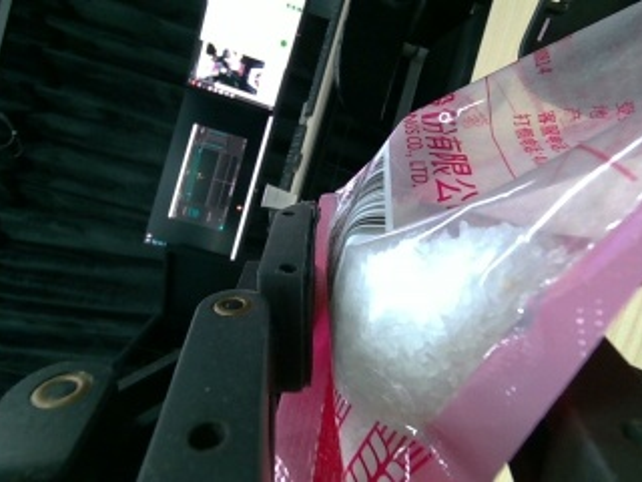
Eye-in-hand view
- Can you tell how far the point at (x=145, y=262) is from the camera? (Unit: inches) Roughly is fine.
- Roughly 80 in from the viewpoint.
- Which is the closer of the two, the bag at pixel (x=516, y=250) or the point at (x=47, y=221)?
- The bag at pixel (x=516, y=250) is closest.
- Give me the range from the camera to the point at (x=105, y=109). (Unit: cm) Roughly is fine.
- Estimated at 199 cm.
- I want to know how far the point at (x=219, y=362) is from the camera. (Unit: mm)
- Estimated at 65 mm.
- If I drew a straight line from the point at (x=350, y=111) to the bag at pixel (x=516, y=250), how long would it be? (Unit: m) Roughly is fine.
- It comes to 1.08 m.
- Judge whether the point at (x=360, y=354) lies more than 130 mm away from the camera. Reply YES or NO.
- NO.
